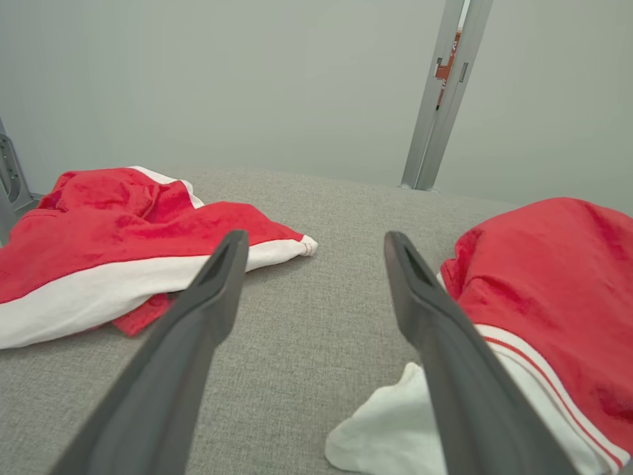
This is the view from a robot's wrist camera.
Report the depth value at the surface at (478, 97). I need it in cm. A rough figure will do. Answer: 65
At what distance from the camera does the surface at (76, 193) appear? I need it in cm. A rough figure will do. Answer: 29
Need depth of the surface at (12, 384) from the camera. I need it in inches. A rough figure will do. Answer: 7
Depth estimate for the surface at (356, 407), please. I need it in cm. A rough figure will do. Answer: 20
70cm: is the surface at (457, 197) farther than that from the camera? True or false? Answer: False
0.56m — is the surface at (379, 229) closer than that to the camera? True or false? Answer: True
